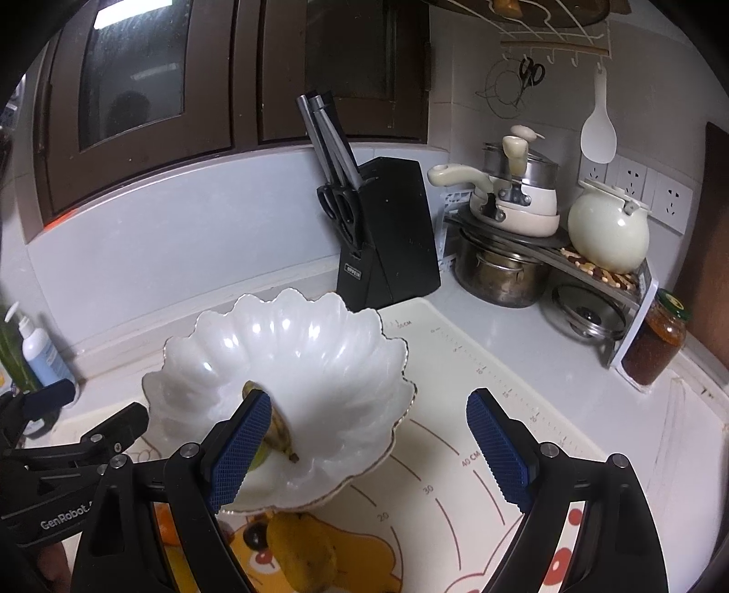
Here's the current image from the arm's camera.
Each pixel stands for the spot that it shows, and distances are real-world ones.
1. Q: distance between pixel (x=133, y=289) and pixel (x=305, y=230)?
29.1 centimetres
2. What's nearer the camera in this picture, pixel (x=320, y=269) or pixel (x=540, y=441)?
Pixel (x=540, y=441)
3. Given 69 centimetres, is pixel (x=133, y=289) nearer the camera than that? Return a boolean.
True
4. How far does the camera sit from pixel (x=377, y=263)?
38.5 centimetres
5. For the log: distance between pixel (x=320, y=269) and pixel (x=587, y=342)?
49.6 centimetres
